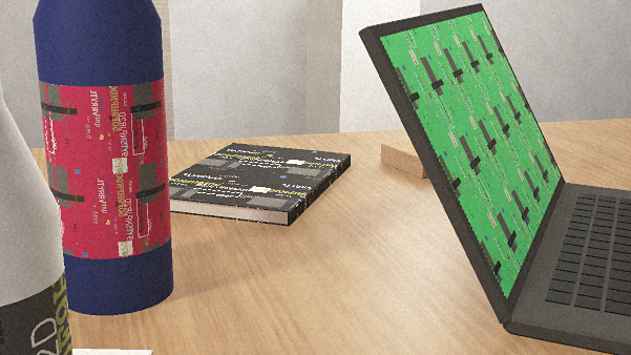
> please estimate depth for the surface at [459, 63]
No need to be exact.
23in.
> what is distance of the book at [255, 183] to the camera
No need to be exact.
29in, roughly.
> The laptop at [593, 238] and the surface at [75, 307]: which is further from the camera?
The farther one is the laptop at [593, 238].
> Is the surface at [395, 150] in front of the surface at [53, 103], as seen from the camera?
no
